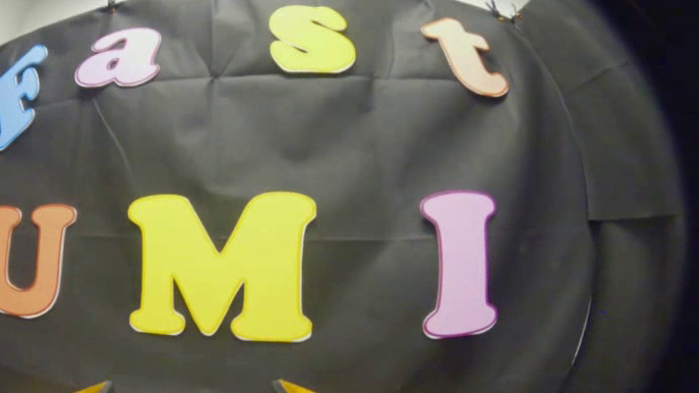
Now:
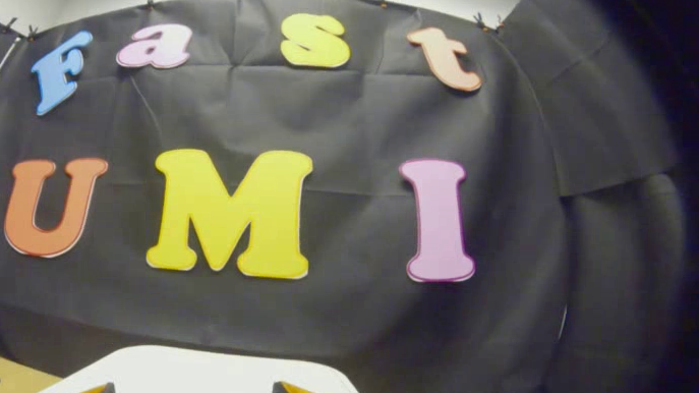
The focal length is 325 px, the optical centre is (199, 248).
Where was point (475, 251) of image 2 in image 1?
[499, 298]
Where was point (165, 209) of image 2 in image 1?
[145, 269]
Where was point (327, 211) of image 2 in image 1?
[333, 263]
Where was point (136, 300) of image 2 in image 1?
[125, 365]
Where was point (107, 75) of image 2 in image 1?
[67, 98]
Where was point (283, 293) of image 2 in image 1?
[284, 357]
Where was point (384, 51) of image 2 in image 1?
[394, 48]
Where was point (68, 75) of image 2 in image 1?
[25, 101]
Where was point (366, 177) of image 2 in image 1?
[380, 217]
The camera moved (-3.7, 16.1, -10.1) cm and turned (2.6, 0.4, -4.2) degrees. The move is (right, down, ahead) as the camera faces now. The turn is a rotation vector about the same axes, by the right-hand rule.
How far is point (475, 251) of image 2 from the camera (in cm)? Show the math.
In image 1: (499, 298)
Lens distortion: too large to triangulate
Depth ≈ 52.1 cm
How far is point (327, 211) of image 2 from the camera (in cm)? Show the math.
In image 1: (333, 263)
Lens distortion: too large to triangulate
Depth ≈ 63.2 cm
